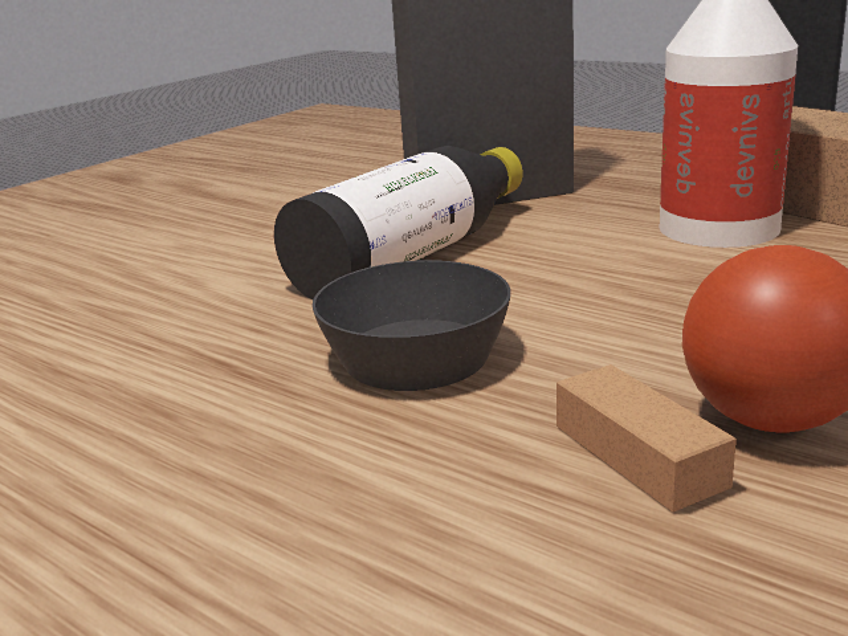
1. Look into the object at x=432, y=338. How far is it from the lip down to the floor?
2.6 centimeters
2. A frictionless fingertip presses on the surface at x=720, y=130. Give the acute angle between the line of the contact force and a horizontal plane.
0°
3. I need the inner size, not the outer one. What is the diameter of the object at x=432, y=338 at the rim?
8.4 centimeters
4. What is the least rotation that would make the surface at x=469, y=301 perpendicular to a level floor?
22°
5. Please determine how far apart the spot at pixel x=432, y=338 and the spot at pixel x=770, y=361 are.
12.6 centimeters
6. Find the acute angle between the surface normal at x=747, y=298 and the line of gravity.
47°
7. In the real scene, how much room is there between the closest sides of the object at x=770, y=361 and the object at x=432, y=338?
7.5 centimeters
